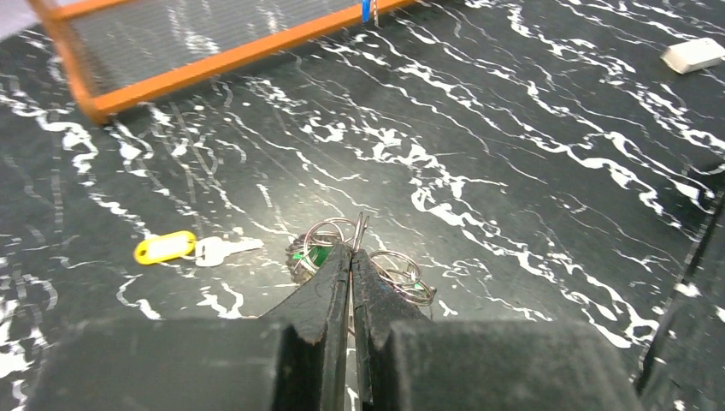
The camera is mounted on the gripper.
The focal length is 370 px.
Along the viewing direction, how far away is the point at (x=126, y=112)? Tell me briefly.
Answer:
Estimated at 38 cm.
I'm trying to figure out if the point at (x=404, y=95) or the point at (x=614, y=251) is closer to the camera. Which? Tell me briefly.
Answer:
Pretty sure it's the point at (x=614, y=251).
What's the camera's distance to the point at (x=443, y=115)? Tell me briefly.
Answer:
Depth: 39 cm.
